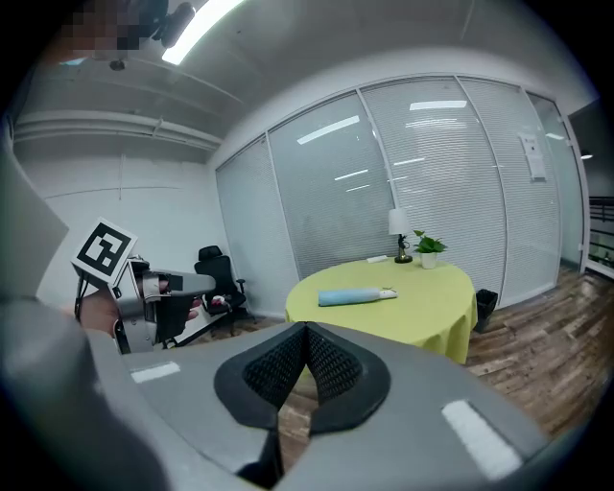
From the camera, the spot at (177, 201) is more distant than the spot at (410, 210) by 0.5 metres.
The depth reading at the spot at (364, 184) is 1.2 metres.
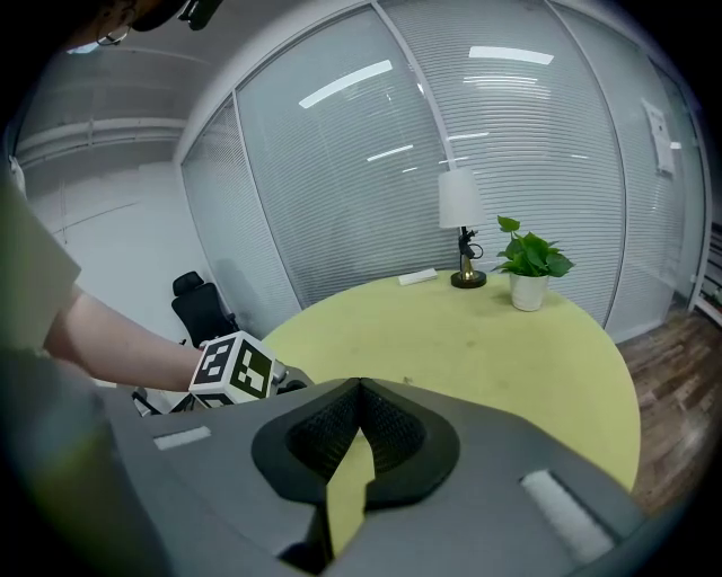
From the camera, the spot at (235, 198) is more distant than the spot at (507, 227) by 0.7 metres.
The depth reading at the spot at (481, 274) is 0.5 metres.
